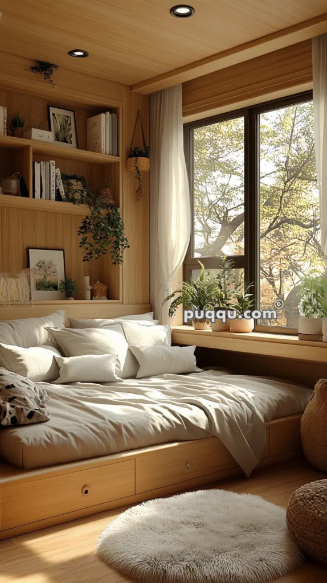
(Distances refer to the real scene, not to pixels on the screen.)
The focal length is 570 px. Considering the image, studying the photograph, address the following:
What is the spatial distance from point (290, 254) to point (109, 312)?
1.52m

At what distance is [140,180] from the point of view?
4836mm

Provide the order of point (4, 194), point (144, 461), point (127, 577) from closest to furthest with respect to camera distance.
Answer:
1. point (127, 577)
2. point (144, 461)
3. point (4, 194)

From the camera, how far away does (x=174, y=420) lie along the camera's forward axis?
3029 millimetres

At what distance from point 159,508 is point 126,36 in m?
2.94

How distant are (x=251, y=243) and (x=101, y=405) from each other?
1.89 m

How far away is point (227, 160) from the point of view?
4574 millimetres

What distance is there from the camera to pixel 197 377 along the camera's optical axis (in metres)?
3.93

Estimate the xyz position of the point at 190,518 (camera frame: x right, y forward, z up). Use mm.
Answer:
(123, 2578, -1030)

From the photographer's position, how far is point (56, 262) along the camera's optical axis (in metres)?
4.52

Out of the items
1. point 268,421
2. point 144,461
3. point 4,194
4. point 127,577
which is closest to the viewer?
point 127,577

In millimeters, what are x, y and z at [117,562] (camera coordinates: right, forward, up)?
(-182, 2221, -1059)

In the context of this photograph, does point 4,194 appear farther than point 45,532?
Yes

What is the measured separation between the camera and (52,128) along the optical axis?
4441 mm

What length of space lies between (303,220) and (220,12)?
1499 mm

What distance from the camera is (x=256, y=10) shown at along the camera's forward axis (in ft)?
11.1

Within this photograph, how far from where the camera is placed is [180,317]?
4.90m

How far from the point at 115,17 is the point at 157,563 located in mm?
3031

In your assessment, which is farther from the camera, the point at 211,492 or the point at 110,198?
the point at 110,198

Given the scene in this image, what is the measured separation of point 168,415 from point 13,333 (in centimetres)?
131

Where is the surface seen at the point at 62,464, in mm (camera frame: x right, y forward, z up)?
(-466, 2617, -799)

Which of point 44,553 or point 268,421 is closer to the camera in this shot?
point 44,553

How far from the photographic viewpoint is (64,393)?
334cm
